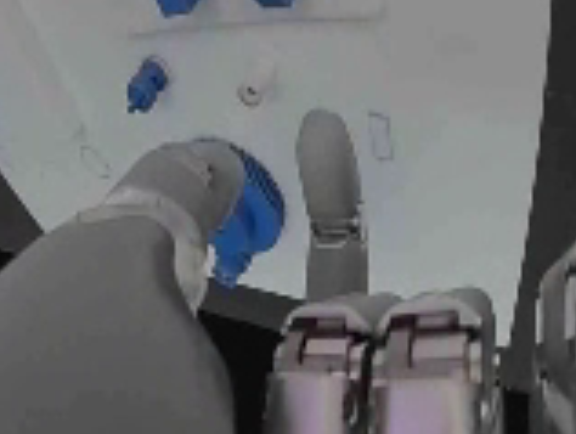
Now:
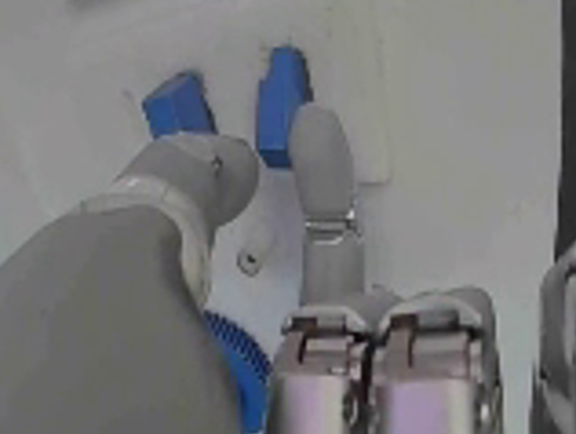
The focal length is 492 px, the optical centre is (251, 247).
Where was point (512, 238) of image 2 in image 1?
[505, 73]
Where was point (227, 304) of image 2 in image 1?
[232, 131]
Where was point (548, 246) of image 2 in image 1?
[541, 82]
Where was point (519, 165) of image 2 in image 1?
[512, 2]
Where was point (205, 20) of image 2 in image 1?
out of view
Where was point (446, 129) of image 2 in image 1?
out of view
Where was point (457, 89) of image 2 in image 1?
out of view
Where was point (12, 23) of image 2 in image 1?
out of view
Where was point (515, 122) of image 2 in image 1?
out of view
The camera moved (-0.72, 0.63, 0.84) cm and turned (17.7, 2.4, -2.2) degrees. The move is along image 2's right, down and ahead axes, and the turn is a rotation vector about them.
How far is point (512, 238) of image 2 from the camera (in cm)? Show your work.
Match in image 1: (505, 73)
Lens distortion: too large to triangulate
Depth ≈ 14.7 cm
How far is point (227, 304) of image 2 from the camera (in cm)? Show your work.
Match in image 1: (232, 131)
Lens distortion: too large to triangulate
Depth ≈ 20.4 cm
